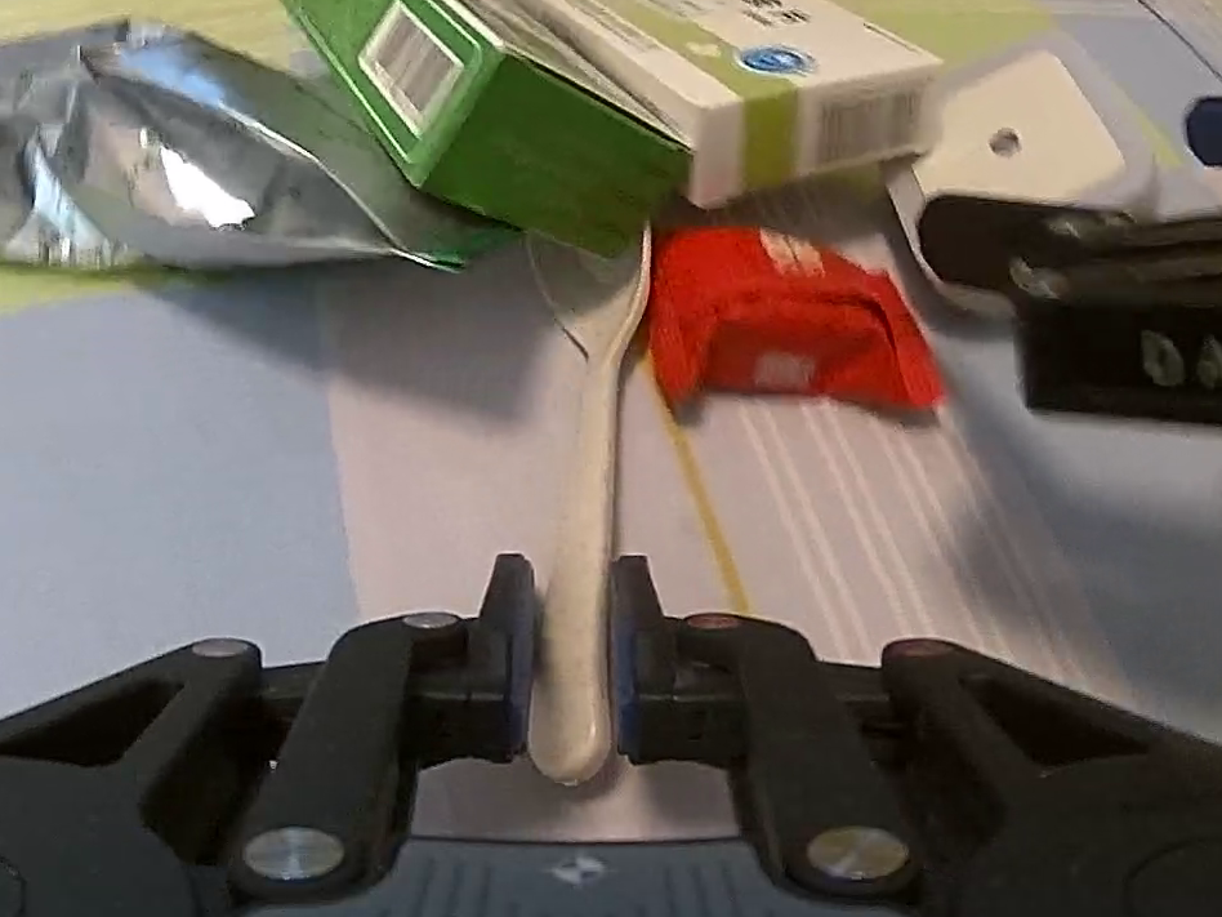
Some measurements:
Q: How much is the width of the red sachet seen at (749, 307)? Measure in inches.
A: 1.4in
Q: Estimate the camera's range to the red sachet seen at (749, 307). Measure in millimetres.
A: 194mm
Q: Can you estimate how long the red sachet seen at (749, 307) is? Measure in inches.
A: 2.3in
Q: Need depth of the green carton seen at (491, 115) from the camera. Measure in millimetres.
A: 168mm
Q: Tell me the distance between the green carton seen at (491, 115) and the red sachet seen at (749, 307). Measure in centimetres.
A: 6.6cm
